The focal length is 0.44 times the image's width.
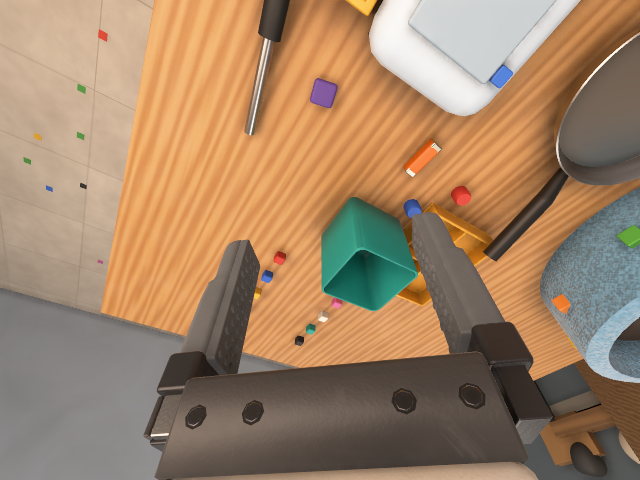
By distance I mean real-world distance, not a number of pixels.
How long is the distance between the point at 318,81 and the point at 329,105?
2.7 cm

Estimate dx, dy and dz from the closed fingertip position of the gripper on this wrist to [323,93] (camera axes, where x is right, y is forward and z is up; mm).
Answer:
(-1, 191, 158)

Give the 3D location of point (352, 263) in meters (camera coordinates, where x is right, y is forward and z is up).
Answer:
(0.049, 0.452, -0.036)

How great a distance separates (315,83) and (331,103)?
0.087ft

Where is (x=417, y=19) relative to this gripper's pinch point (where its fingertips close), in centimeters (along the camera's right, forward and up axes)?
(7.2, 10.4, 17.4)

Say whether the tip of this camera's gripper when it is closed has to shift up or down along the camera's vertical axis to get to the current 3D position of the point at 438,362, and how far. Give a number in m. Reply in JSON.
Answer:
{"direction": "down", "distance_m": 0.026}

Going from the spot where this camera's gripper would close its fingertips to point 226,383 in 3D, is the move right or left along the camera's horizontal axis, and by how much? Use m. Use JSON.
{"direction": "left", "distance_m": 0.027}

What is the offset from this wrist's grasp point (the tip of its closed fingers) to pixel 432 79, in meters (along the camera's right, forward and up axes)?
(0.097, 0.140, 0.146)

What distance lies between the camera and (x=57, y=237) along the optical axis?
55.06 inches

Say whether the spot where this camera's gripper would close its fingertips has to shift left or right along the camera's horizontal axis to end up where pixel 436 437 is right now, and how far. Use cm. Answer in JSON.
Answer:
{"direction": "right", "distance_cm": 1.6}

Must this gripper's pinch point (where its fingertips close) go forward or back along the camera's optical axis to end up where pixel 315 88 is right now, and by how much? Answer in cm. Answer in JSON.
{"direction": "forward", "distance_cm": 18.8}

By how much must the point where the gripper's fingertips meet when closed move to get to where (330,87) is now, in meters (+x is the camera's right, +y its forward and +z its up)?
(0.006, 0.187, 0.163)

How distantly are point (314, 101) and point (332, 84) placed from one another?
2.6 cm

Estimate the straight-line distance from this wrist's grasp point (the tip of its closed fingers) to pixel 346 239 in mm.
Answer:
234

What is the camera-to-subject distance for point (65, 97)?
39.49 inches

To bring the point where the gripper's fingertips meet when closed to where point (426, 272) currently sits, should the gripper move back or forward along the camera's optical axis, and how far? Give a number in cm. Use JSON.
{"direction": "back", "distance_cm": 2.0}

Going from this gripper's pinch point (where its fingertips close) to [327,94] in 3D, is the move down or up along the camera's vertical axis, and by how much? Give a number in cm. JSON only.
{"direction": "up", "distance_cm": 15.8}

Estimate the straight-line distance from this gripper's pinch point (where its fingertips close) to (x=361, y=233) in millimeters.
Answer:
222

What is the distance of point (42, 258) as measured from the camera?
4.878 ft

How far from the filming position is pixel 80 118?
1.047 metres
